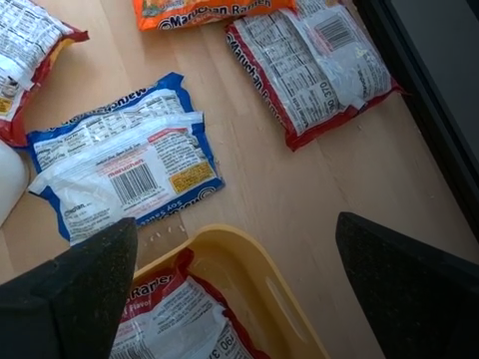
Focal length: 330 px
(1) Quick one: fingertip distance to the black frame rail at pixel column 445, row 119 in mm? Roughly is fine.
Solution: around 289 mm
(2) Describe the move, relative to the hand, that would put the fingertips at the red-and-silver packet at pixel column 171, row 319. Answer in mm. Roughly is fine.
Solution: 33 mm to the left; 109 mm down; 74 mm forward
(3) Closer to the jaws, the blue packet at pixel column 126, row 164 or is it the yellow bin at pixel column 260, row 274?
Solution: the yellow bin
